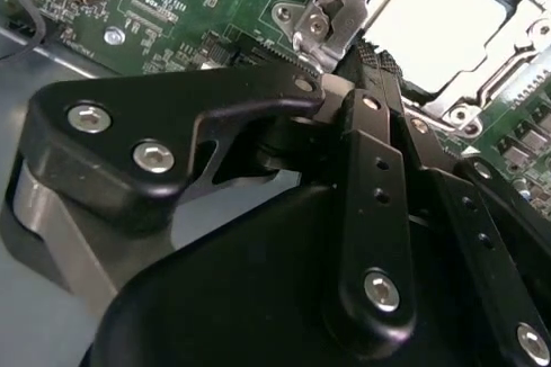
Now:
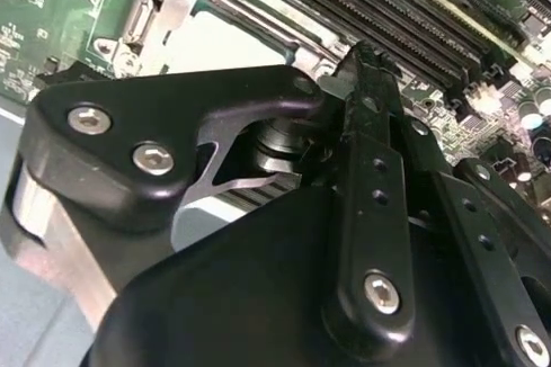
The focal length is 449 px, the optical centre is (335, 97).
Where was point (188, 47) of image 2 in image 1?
[396, 4]
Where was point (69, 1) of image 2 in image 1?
out of view
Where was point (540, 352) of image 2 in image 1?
on the gripper
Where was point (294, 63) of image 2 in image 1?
[515, 17]
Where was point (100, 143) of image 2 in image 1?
on the gripper
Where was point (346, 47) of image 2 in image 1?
out of view
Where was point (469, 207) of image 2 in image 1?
on the gripper
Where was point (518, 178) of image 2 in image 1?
out of view
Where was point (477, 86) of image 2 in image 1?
out of view
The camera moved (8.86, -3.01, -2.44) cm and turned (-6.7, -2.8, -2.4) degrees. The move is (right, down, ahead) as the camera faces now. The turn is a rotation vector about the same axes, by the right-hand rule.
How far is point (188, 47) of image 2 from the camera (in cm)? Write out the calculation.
Same point in image 1: (396, 4)
Lens distortion: small
Without the rotation = (396, 4) rotated by (6.7, 2.8, 2.4) degrees = (426, -50)
Disparity in x = 426 - 188 = 238 px
Pixels from centre = 426 - 335 = 91 px
Depth = (focal length * move right - pixels from centre * move ahead) / disparity = (449 * 8.86 - 91 * (-2.44)) / 238 = (3978.14 - (-222.04)) / 238 = 4200.18 / 238 = 17.6 cm
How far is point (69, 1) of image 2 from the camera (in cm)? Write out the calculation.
Same point in image 1: out of view, so can't triangulate
Depth ≈ 17.8 cm
